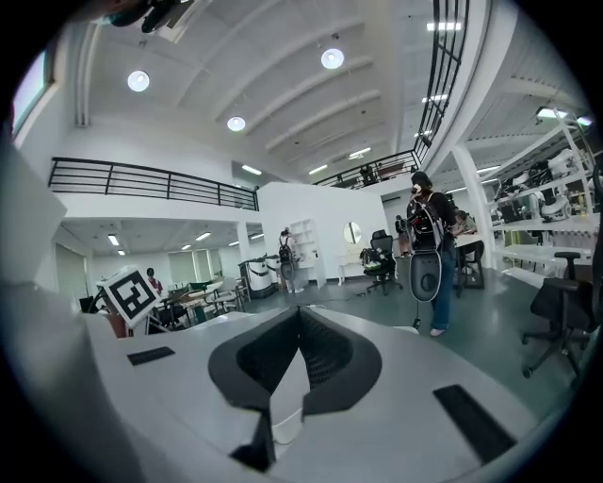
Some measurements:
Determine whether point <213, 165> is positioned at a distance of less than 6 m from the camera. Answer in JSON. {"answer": true}
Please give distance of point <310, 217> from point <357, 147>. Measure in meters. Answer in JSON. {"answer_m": 5.57}
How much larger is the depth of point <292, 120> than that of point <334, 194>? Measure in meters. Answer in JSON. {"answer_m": 0.93}
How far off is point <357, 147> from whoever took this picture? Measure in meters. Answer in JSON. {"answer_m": 6.52}
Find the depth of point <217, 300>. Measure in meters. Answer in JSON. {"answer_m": 2.36}
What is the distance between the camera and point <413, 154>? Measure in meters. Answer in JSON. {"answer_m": 3.82}
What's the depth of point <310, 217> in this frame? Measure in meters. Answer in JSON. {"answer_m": 4.08}
